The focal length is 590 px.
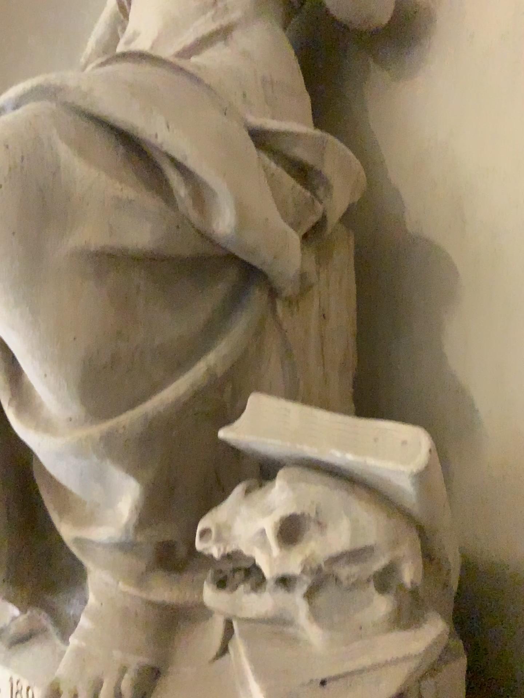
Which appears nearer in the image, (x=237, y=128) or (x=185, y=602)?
(x=185, y=602)

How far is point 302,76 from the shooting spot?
7.44 ft

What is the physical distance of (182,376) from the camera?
3.87 feet

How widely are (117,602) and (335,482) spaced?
525mm

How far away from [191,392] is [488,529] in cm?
87

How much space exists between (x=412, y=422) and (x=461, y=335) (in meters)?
0.32

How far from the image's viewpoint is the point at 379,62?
199 centimetres

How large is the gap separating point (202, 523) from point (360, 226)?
1251 millimetres

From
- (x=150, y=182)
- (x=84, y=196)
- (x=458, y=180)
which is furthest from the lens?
(x=458, y=180)

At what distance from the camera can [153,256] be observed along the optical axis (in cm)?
117

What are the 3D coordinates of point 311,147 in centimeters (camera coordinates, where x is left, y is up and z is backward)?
(-11, 46, -136)

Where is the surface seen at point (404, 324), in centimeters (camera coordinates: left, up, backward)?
(-44, 7, -181)

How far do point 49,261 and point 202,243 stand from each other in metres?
0.32

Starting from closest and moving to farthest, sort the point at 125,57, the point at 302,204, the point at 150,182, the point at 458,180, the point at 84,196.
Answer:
the point at 84,196 → the point at 150,182 → the point at 302,204 → the point at 125,57 → the point at 458,180

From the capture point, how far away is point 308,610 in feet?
3.27

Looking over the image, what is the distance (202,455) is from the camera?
1295 mm

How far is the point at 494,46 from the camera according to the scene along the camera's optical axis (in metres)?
1.58

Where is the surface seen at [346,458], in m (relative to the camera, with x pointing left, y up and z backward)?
(-0.14, -0.18, -0.97)

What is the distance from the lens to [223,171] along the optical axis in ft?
3.77

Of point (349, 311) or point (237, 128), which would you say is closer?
point (237, 128)

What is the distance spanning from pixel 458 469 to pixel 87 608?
3.26 feet

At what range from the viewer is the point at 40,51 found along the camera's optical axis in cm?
303

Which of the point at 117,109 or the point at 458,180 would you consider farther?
the point at 458,180
